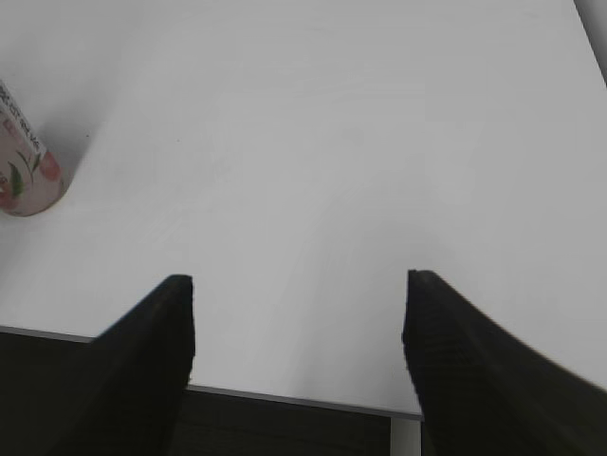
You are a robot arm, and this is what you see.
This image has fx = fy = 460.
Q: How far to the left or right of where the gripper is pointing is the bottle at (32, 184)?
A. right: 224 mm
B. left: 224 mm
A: B
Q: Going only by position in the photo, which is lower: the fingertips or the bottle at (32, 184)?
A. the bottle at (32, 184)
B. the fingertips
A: B
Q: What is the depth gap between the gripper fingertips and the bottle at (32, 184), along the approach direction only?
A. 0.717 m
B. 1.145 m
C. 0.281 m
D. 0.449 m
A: C
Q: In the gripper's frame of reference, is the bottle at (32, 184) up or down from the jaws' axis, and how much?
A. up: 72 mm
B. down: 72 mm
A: B
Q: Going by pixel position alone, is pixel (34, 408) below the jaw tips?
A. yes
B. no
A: A
